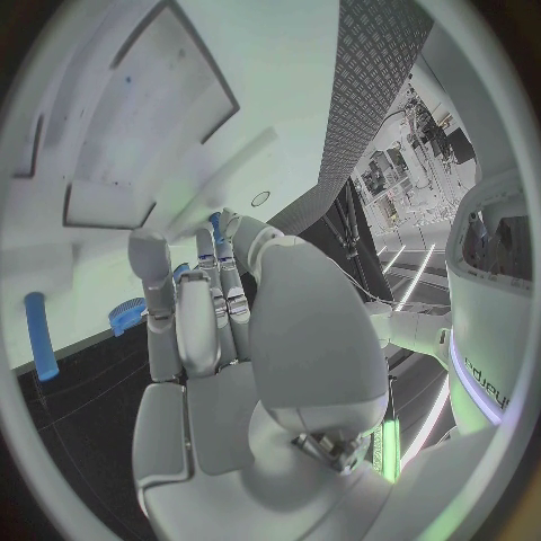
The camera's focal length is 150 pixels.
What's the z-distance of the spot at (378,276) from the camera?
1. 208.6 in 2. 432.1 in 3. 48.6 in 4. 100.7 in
3
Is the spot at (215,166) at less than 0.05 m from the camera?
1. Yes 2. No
2
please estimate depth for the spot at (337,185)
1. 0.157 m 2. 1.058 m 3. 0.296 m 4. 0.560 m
3
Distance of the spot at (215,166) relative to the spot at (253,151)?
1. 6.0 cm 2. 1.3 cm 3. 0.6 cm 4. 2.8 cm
4
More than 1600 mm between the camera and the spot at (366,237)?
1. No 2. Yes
1
